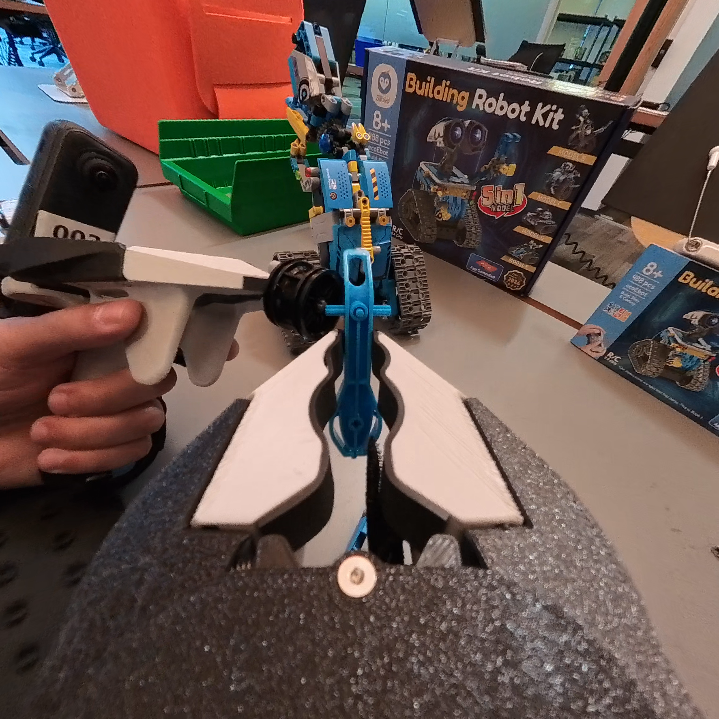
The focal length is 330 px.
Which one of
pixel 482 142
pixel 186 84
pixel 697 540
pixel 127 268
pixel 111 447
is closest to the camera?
pixel 127 268

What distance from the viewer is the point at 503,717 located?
0.122 ft

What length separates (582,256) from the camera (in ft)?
6.949

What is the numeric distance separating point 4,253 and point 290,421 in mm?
164

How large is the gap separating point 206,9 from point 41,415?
61.4cm

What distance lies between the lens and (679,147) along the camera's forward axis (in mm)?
331

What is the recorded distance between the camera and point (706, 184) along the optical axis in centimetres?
31.6

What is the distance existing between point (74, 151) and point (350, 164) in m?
0.195

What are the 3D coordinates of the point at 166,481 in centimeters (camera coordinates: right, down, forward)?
(-4.2, 2.7, 7.1)

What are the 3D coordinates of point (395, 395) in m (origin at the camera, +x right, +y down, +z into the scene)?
(0.011, 0.011, 0.096)

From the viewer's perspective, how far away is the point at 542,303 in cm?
47.3

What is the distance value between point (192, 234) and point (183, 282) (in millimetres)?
410

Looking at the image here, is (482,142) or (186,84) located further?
(186,84)

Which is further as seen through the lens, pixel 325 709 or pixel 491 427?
pixel 491 427

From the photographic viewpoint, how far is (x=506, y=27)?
313.8 centimetres

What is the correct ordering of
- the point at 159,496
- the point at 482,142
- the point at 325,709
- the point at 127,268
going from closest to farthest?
the point at 325,709
the point at 159,496
the point at 127,268
the point at 482,142

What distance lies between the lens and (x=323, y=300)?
139mm

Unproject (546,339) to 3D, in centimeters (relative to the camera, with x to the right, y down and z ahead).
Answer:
(23.6, -2.4, 40.9)

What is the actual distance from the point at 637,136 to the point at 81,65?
1689mm

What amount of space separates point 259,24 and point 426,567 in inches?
30.69

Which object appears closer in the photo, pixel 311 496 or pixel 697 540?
pixel 311 496

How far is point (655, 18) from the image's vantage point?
3.218 ft

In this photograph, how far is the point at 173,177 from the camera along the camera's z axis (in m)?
0.523
